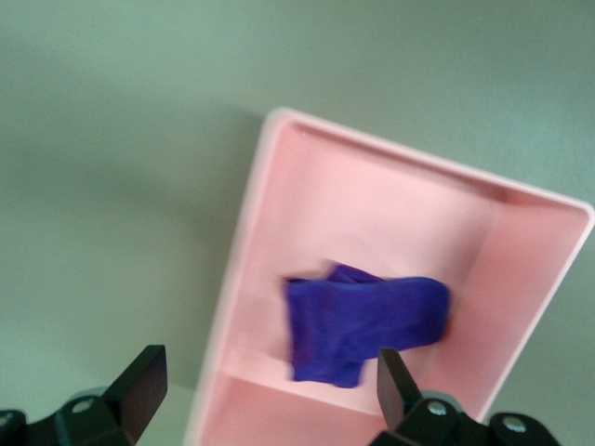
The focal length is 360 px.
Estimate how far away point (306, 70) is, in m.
0.326
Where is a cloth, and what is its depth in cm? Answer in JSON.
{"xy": [367, 321], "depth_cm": 37.9}
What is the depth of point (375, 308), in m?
0.375
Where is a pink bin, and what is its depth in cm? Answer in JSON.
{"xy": [244, 270], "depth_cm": 29.3}
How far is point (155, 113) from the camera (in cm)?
34.4
